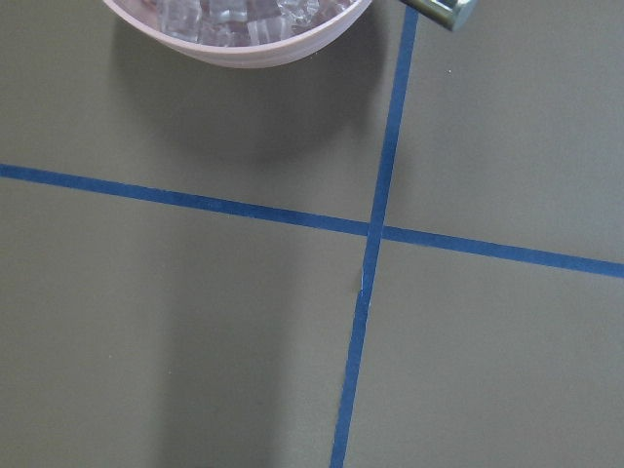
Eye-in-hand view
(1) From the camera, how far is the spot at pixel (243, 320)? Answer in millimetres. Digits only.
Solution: 335
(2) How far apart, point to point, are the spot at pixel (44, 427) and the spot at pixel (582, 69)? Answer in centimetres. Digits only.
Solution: 48.1
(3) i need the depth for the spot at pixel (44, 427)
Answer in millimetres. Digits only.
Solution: 337
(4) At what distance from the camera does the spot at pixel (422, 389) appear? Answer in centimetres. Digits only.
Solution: 33.0
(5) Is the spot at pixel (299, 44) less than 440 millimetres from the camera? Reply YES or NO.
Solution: YES
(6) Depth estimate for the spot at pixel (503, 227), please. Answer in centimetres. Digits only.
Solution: 33.0
